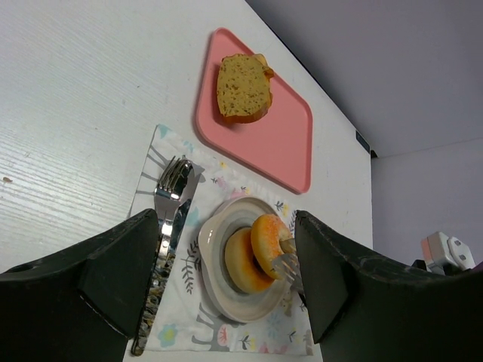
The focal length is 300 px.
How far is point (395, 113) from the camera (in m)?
0.831
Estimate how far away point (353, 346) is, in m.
0.077
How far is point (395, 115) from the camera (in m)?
0.836
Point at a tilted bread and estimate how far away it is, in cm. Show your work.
Position in the image: (269, 240)
Opposite edges: (263, 269), (275, 214)
Apparent size = √((275 − 263)² + (269 − 214)²) = 56 px
Real size ≈ 7.6 cm
Depth = focal length × real size / apparent size = 300 × 7.6 / 56 = 40.7 cm
